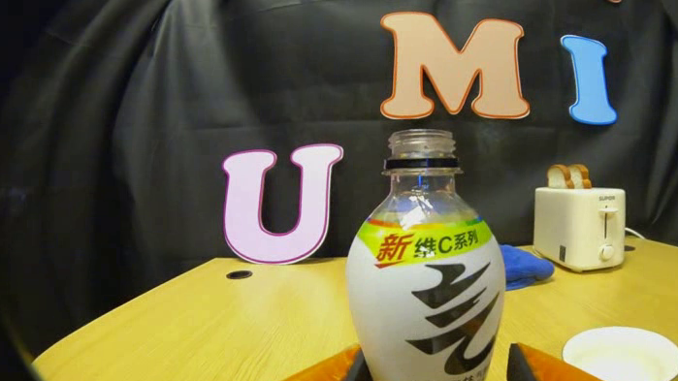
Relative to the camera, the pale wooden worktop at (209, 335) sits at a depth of 32.0 cm.
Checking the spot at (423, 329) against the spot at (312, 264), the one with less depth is the spot at (423, 329).
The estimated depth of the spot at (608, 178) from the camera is 56.5 cm.
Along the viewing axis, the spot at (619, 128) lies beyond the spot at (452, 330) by 47.9 cm.
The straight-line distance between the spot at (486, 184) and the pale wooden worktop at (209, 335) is 62.8 cm.
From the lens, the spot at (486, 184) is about 63.7 cm away.
